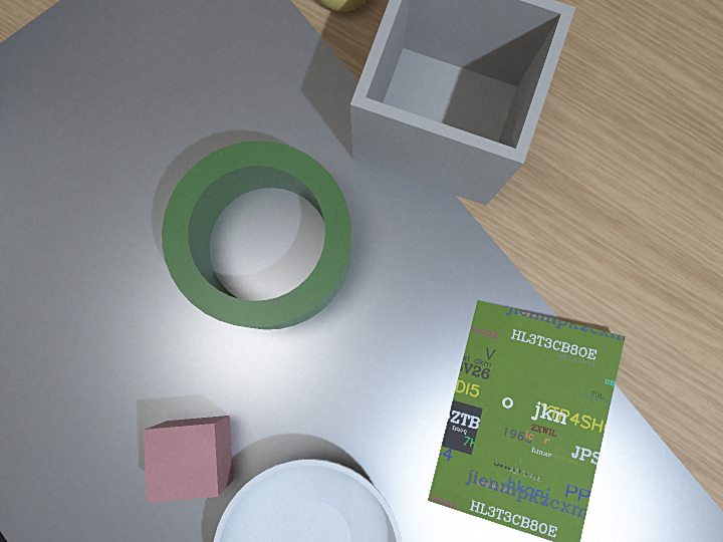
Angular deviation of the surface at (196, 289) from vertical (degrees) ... 90
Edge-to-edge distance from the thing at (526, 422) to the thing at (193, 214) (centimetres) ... 8.2
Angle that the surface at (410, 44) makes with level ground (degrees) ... 89
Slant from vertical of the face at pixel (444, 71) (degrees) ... 90
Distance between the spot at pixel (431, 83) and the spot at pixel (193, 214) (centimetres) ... 17.4
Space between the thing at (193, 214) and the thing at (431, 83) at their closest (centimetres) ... 2.5
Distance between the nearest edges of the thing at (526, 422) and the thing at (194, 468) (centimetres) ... 11.7
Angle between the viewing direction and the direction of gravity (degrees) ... 7
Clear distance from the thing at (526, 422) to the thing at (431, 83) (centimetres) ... 6.1
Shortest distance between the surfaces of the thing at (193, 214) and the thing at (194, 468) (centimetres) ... 5.4
